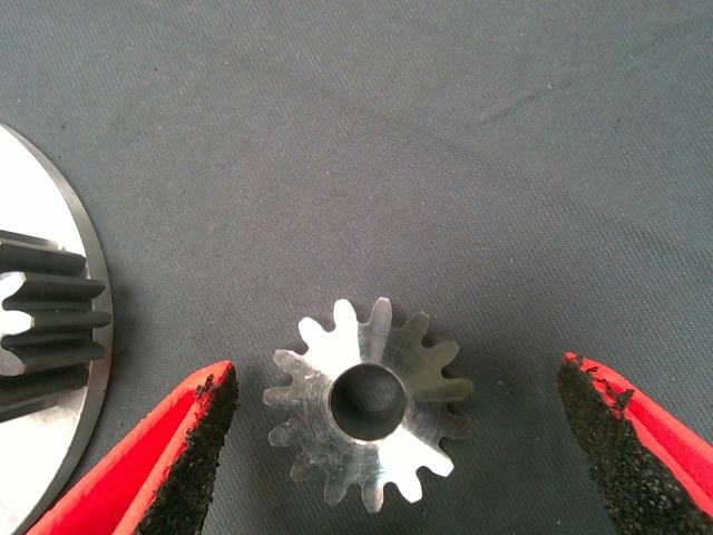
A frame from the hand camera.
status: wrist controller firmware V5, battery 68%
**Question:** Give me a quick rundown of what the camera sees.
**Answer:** A shiny metal gear with a round centre hole lies on a dark grey fabric-like surface. At the left edge there's part of a round silver plate with dark gear teeth on it. Two red fingers with rough black pads come in from the bottom corners.

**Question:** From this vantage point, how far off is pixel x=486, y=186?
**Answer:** 11.2 cm.

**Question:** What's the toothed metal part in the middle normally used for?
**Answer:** It meshes with other toothed parts to pass on rotation and torque in a machine.

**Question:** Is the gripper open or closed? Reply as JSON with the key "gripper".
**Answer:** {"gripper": "open"}

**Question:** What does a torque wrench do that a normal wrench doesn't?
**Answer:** It lets you tighten a fastener to a set torque.

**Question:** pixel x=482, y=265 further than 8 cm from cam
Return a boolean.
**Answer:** True

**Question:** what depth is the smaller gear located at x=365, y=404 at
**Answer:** 10.3 cm.

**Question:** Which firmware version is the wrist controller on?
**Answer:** The wrist controller is on firmware V5.

